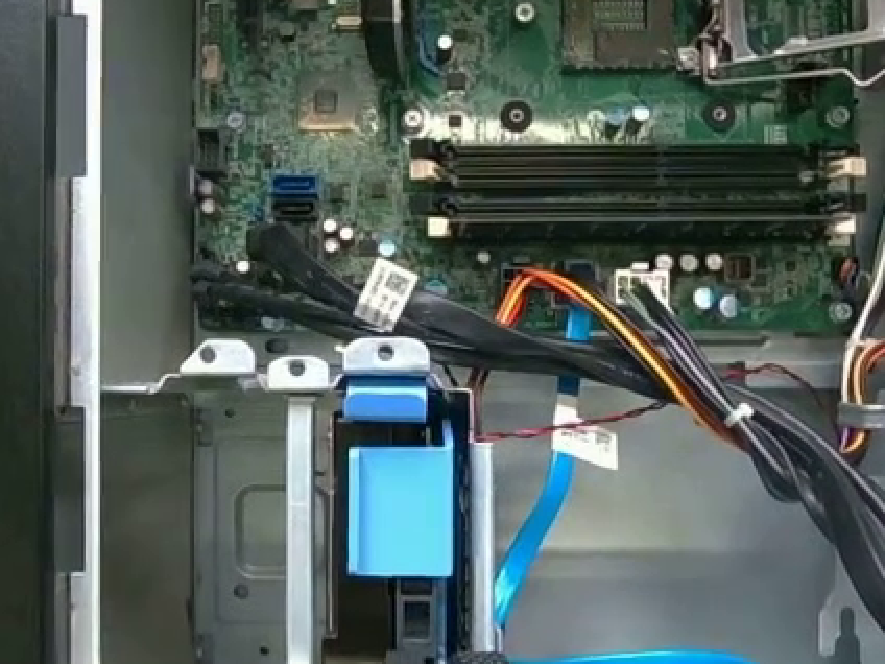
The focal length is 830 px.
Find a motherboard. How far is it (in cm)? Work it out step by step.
Position in the image: (479, 69)
Edge pixels: (197, 97), (852, 97)
Size in the image = 852 − 197 = 655 px
Actual size ≈ 24.2 cm
Depth = focal length × actual size / size in the image = 830 × 24.2 / 655 = 30.7 cm
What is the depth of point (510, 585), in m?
0.250
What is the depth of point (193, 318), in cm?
30.6
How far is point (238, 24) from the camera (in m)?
0.309
